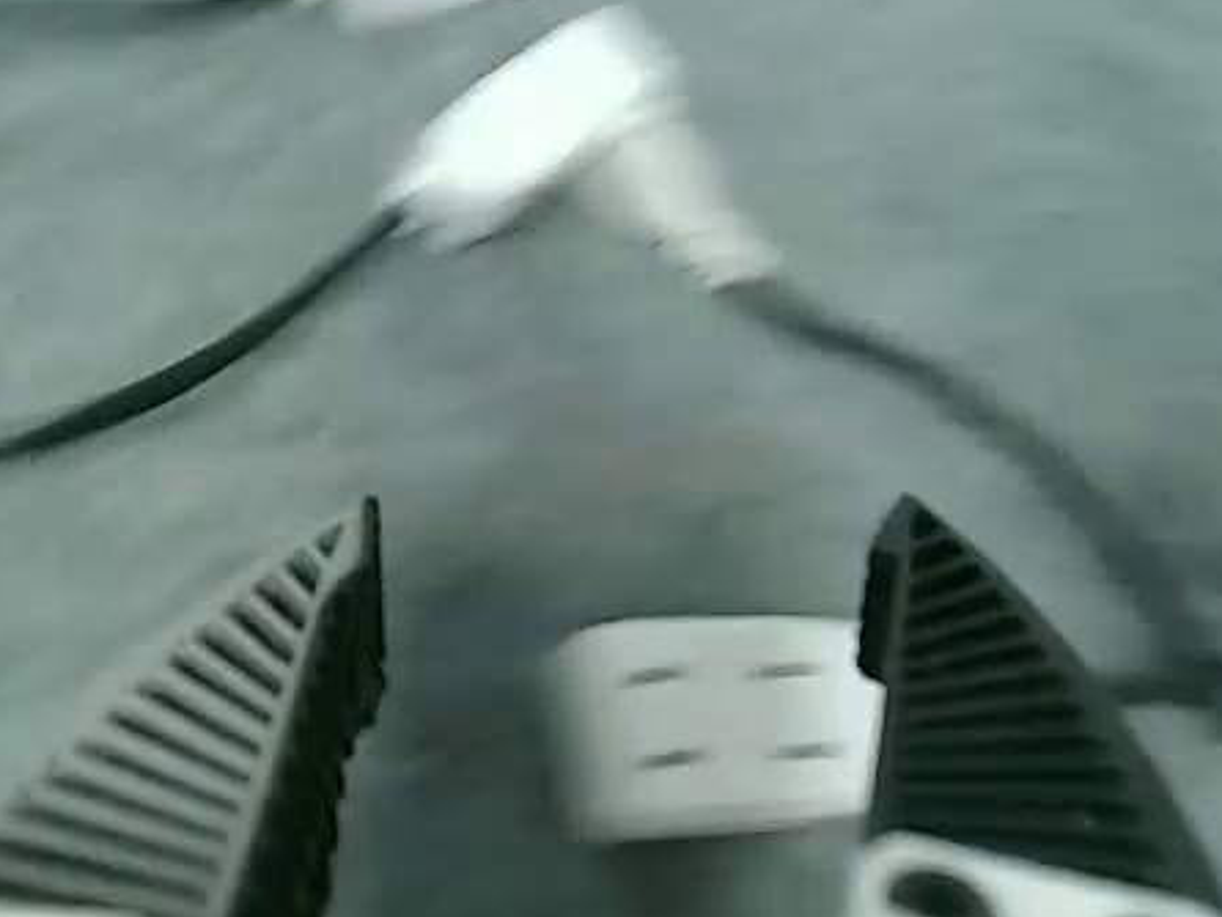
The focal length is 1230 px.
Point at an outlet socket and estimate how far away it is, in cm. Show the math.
Location: (707, 728)
Endpoints: (710, 617), (721, 836)
Apparent size = sqrt((721 - 710)**2 + (836 - 617)**2) = 219 px
Actual size ~ 3.1 cm
Distance from the camera = focal length * actual size / apparent size = 1230 * 3.1 / 219 = 17.4 cm
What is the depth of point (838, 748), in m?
0.186
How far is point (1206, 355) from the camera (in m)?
0.277
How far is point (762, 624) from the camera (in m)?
0.193
